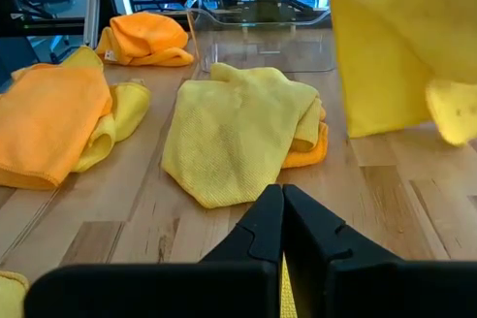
1. Is the pixel column number of the orange towel located at x=15, y=134 lower than that of the image's centre column?
Yes.
2. If the camera rolled a full turn around its lens axis, which side of the image would the yellow towel located at x=407, y=83 be on, left or right?
Right.
